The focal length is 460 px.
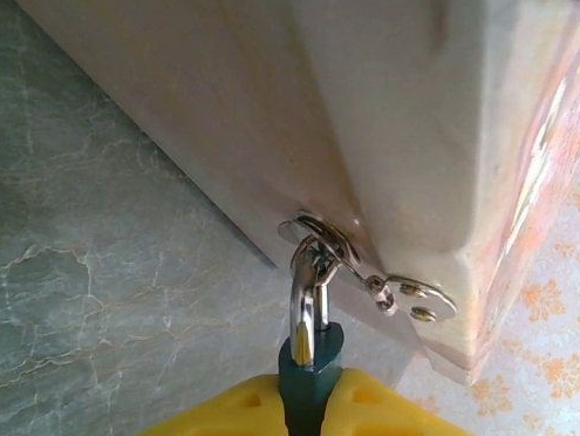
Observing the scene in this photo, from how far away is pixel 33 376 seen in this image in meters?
0.128

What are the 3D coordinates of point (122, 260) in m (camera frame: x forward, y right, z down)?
(0.136, -0.049, 0.013)

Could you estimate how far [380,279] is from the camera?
81mm

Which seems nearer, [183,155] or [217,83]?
[217,83]

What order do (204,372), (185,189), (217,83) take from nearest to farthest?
(217,83) < (185,189) < (204,372)

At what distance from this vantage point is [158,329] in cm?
16.2

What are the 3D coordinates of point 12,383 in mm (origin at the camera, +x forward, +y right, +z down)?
(124, -75, 45)

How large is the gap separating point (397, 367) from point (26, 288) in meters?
0.485

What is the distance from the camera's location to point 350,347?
34.3cm

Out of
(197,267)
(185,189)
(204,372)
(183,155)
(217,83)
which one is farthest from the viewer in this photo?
(204,372)

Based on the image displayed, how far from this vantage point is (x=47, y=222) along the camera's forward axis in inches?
4.43

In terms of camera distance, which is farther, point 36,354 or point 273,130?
point 36,354

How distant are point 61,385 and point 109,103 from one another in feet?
0.282

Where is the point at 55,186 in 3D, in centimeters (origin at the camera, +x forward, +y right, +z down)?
(11.0, -5.6, -0.7)

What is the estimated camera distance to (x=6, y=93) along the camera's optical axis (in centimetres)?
9.4

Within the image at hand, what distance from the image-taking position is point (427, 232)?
2.43 inches

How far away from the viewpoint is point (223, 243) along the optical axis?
0.170 metres

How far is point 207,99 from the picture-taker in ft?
0.240

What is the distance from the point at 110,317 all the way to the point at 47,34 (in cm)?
8.3

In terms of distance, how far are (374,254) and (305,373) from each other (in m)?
0.023

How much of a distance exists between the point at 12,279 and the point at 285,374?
7.6 centimetres

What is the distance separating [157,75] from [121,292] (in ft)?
0.276

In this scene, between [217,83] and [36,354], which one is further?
[36,354]
